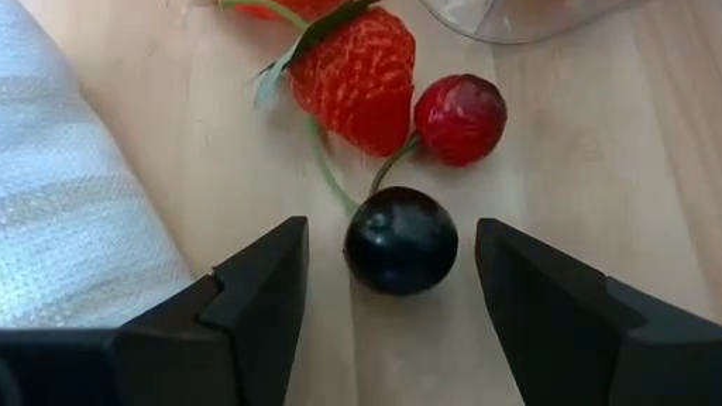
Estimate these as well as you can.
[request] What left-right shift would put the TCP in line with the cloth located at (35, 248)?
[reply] Should be 71 mm left.
